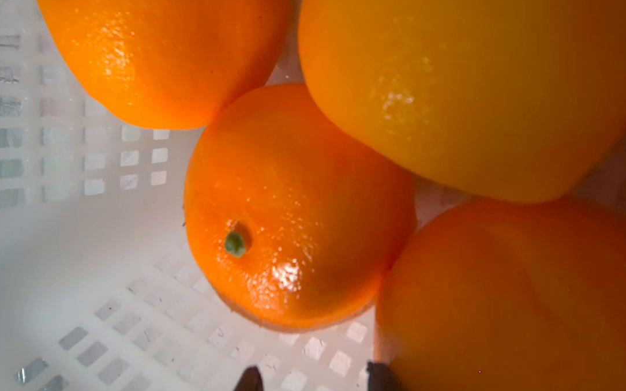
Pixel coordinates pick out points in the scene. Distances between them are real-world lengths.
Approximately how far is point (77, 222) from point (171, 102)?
79 mm

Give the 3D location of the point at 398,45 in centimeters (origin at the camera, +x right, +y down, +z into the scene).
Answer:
(1.5, -2.5, 6.7)

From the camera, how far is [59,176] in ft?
0.482

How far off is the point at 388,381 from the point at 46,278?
0.422 feet

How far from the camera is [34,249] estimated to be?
0.475 feet

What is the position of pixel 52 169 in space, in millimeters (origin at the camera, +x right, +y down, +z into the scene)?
(-98, -10, 144)

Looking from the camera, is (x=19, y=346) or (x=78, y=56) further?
(x=19, y=346)

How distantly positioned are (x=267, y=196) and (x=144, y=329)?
0.084m

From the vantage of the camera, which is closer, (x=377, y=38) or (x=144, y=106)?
(x=377, y=38)

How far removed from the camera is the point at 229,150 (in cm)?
10.8

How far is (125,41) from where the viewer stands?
97 millimetres

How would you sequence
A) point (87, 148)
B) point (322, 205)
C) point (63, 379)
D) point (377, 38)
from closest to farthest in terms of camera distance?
point (377, 38), point (322, 205), point (63, 379), point (87, 148)

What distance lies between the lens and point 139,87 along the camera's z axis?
0.104 metres

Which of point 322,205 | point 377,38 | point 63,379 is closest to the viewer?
point 377,38

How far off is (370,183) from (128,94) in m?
0.070

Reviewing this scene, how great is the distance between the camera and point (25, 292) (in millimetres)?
140

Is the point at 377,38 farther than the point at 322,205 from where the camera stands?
No

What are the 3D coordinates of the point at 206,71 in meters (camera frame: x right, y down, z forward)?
(-0.031, -0.034, 0.109)

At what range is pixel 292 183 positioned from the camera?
3.97 inches

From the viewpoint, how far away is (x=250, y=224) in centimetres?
10.5

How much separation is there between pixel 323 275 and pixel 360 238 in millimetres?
13

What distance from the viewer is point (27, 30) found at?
0.403 ft
